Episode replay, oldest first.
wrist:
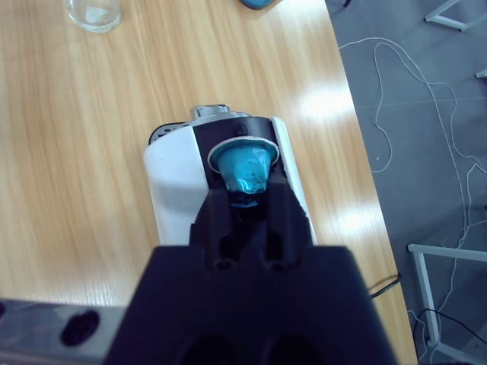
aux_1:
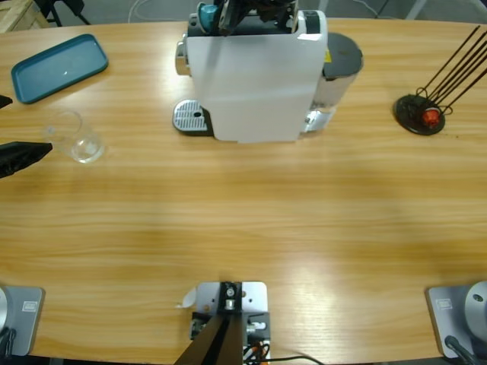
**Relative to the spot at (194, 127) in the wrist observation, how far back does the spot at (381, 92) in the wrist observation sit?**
About 1.53 meters

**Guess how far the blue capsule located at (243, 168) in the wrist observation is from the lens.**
About 0.11 meters

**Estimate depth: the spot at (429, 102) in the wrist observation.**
About 1.89 meters

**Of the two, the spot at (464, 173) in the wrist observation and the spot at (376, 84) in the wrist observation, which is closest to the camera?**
The spot at (376, 84) in the wrist observation

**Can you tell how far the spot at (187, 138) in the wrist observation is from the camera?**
About 0.12 meters

